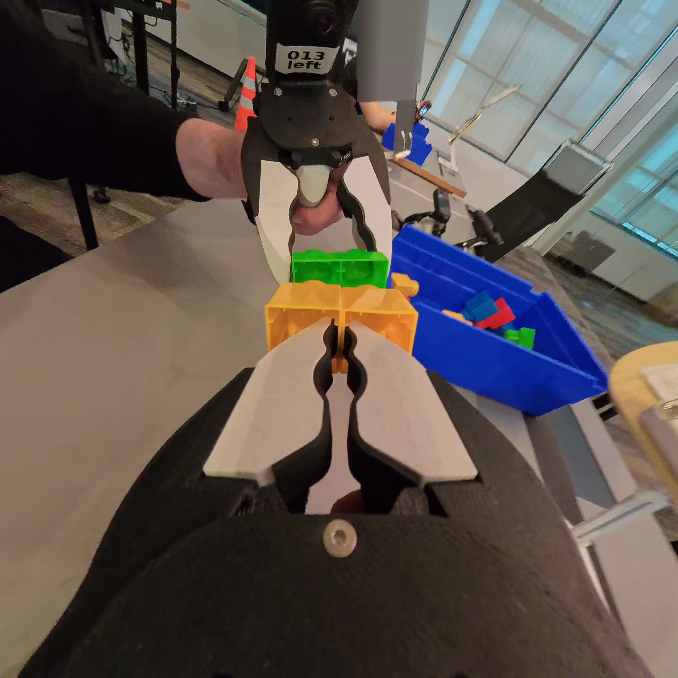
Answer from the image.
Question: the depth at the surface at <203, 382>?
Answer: Roughly 0.258 metres.

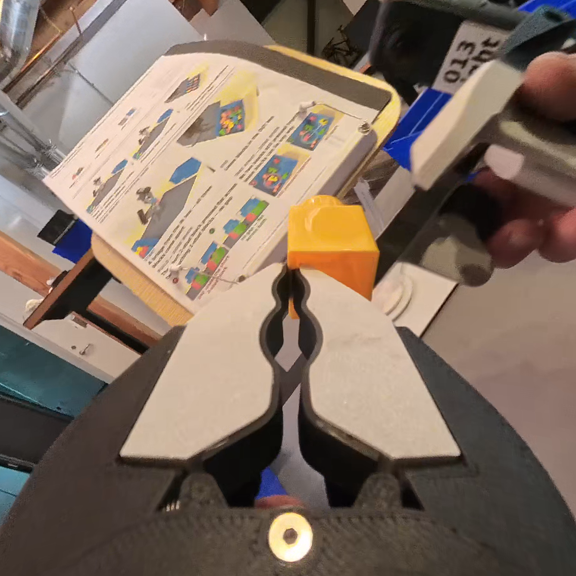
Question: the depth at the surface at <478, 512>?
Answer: Roughly 0.054 metres.

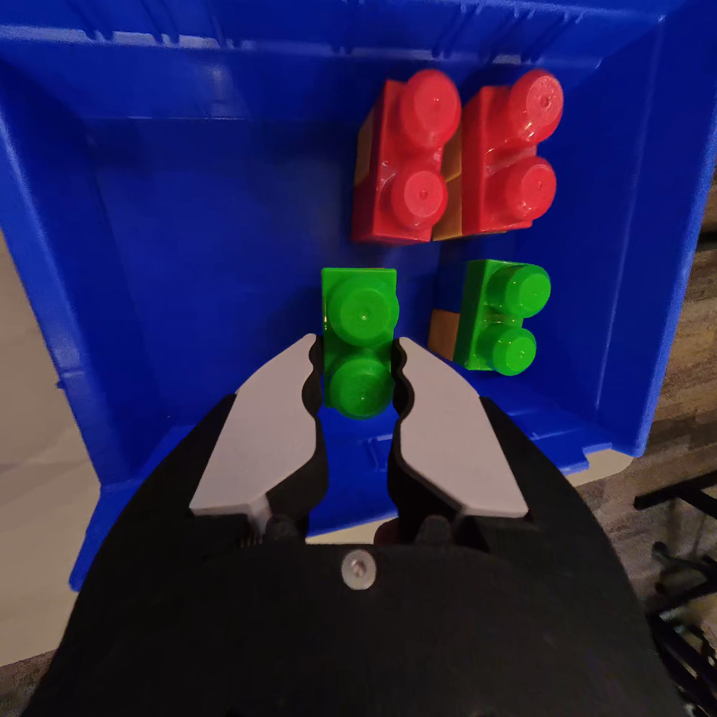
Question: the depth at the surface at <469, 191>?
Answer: Roughly 0.161 metres.

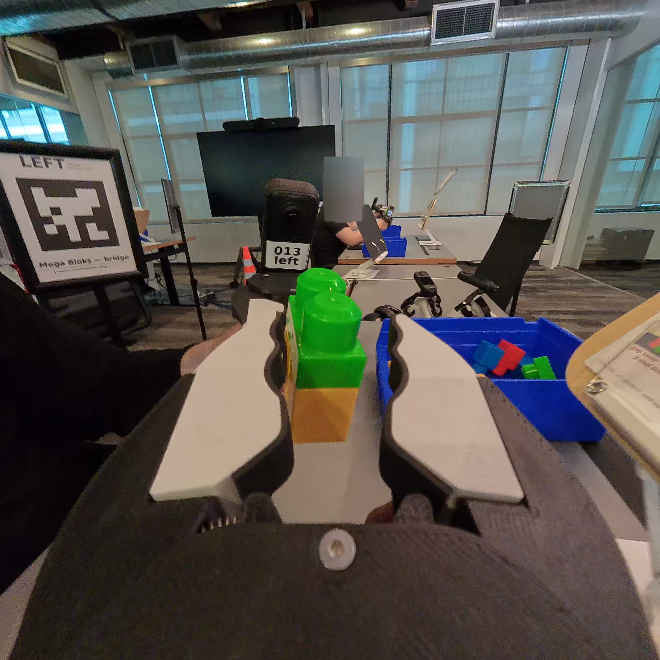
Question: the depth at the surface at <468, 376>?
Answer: Roughly 0.091 metres.

